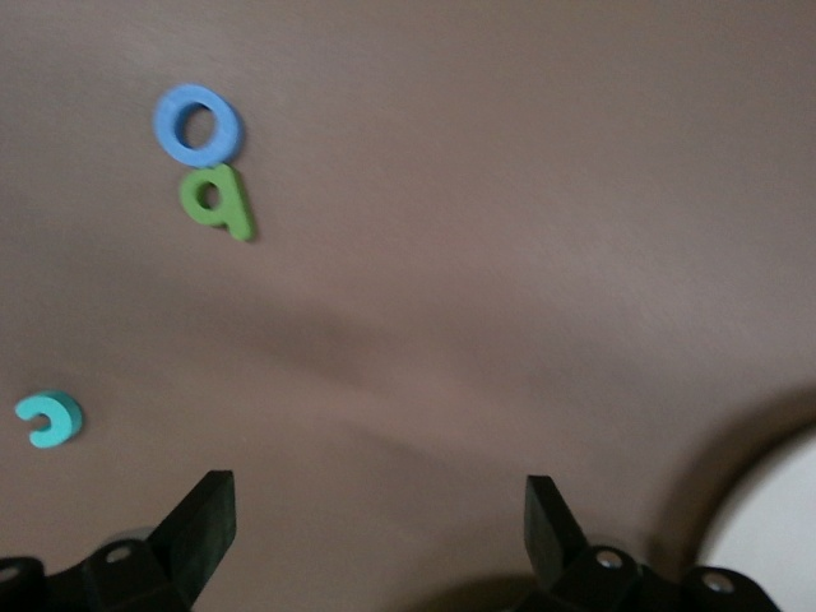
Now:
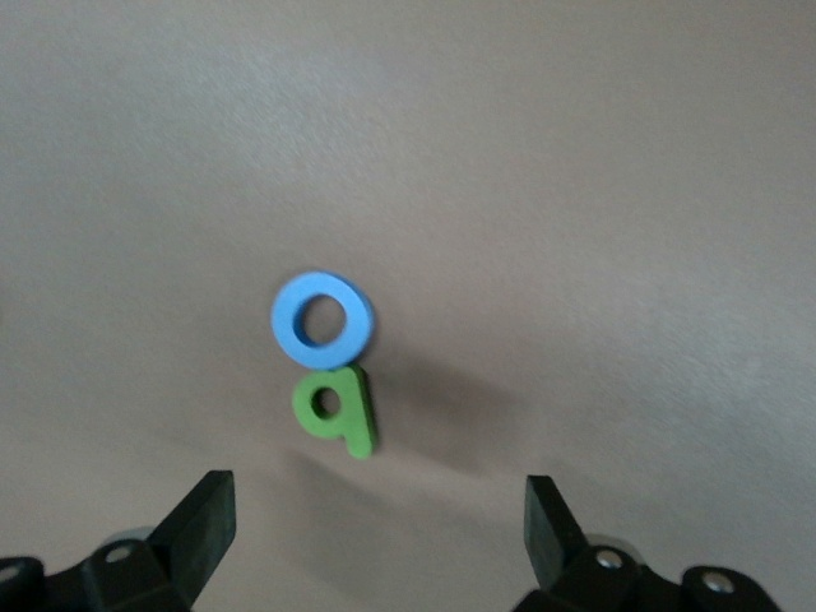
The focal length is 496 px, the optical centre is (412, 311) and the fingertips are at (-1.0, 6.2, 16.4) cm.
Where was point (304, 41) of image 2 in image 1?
out of view
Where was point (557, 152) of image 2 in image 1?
out of view
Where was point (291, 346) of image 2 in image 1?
[173, 148]
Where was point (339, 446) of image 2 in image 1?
[223, 232]
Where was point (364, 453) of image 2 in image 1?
[245, 235]
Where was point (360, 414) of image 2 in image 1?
[239, 204]
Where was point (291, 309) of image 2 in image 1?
[171, 115]
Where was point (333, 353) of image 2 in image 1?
[210, 153]
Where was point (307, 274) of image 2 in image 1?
[181, 84]
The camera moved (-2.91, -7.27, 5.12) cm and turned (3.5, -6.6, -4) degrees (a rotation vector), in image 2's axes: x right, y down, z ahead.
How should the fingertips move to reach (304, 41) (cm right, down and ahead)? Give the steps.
Match in image 1: out of view, so can't triangulate
Depth: about 16.0 cm
Right of the camera = (x - centre x) * depth / focal length = (304 - 412) * 16.0 / 496 = -3.5 cm
Down from the camera = (y - centre y) * depth / focal length = (41 - 311) * 16.0 / 496 = -8.7 cm
Offset = (right, down, depth) - fingertips = (-3.5, -8.7, 16.0) - (-1.0, 6.2, 16.4) = (-2.5, -14.9, -0.4) cm
Between the fingers? no
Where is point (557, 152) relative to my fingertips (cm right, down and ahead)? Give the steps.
Match in image 1: out of view, so can't triangulate
Depth: about 15.9 cm
Right of the camera = (x - centre x) * depth / focal length = (557 - 412) * 15.9 / 496 = 4.6 cm
Down from the camera = (y - centre y) * depth / focal length = (152 - 311) * 15.9 / 496 = -5.1 cm
Offset = (right, down, depth) - fingertips = (4.6, -5.1, 15.9) - (-1.0, 6.2, 16.4) = (5.6, -11.3, -0.5) cm
Between the fingers? no
